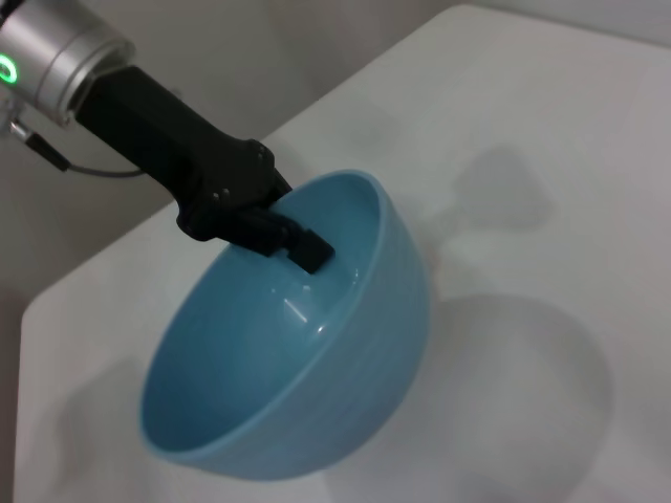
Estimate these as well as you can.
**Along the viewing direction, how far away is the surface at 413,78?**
62.6 centimetres

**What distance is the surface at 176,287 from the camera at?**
55.8 centimetres

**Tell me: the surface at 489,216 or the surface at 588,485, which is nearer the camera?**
The surface at 588,485

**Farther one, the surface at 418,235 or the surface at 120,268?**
The surface at 120,268

